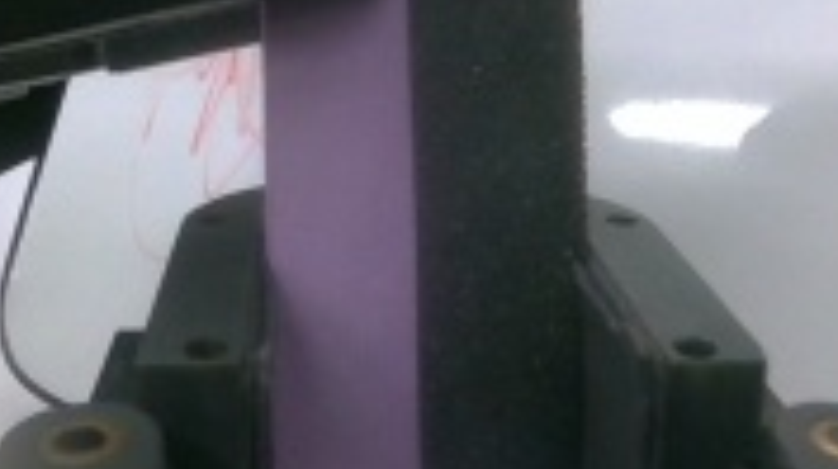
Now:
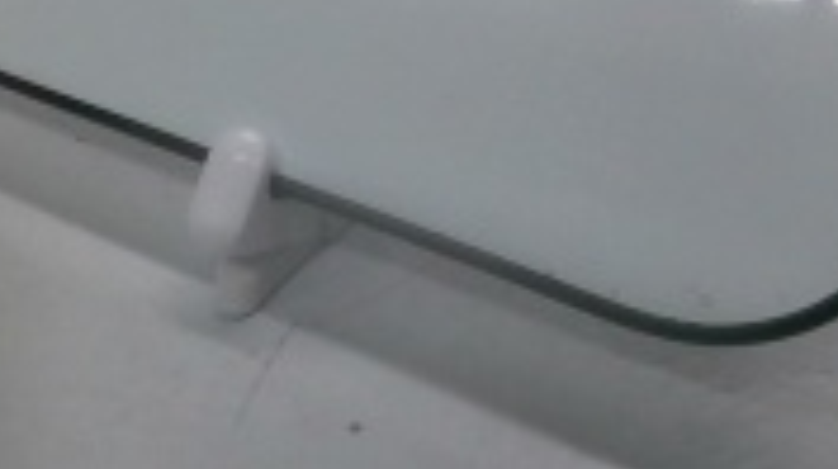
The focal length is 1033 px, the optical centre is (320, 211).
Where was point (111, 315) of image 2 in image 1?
out of view
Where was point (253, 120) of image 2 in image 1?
out of view
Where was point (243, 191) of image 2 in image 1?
out of view
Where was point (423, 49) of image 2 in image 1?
out of view
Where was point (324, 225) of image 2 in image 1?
out of view
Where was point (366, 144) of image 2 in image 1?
out of view
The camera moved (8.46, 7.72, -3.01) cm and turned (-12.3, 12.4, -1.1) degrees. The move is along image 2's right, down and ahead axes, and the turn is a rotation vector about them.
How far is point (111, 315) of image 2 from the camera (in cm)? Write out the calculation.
Match in image 1: out of view, so can't triangulate
Estimated depth ≈ 20.0 cm
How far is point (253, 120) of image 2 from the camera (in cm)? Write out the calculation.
Match in image 1: out of view, so can't triangulate
Estimated depth ≈ 18.7 cm
